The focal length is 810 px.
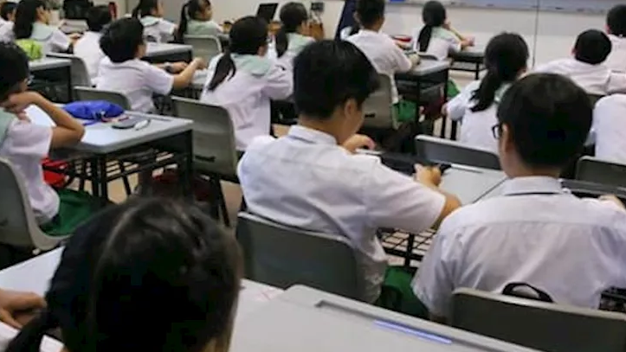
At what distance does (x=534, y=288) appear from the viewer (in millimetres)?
1646

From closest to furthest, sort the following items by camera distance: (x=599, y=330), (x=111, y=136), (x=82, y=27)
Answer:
(x=599, y=330), (x=111, y=136), (x=82, y=27)

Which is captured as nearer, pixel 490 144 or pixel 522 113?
pixel 522 113

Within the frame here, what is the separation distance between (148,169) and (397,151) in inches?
82.8

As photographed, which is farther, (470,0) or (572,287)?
(470,0)

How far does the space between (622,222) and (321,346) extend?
2.51ft

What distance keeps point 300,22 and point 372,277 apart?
11.7ft

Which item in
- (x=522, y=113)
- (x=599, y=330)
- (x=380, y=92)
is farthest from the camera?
(x=380, y=92)

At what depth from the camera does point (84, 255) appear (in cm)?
79

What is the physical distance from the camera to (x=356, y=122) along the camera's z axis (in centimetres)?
214

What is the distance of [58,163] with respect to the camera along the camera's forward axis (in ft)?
10.5

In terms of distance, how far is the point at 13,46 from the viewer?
8.79 ft

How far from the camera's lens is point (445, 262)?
5.88 ft

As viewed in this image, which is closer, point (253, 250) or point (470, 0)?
point (253, 250)

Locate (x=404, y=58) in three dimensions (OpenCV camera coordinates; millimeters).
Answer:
(536, -693, 4888)

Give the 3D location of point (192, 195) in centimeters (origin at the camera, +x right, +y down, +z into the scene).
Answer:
(-52, 9, 350)

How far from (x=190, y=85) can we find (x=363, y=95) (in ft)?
7.94

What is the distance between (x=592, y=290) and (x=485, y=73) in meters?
2.16

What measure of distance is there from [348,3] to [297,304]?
237 inches

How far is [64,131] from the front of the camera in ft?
9.27

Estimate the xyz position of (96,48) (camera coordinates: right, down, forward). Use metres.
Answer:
(-1.40, -0.82, 5.20)

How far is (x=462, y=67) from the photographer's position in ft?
24.2

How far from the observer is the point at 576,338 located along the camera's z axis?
1525 mm
